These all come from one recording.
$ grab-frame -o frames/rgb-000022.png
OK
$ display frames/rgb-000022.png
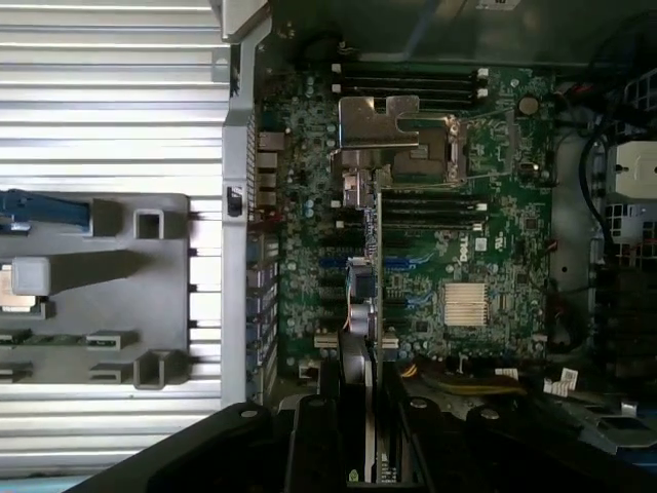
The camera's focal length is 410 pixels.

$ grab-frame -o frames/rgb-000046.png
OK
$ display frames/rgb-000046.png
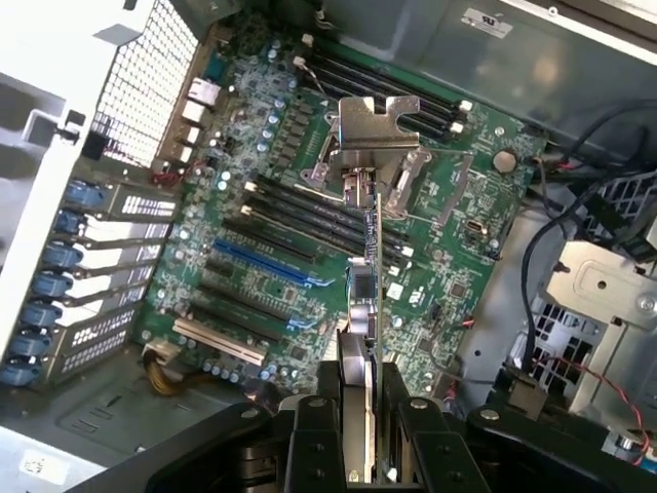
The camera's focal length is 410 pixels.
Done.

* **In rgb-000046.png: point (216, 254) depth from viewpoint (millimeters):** 369
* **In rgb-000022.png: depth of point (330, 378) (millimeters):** 132
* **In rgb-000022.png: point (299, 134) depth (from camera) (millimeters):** 415
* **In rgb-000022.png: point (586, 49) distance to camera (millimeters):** 376
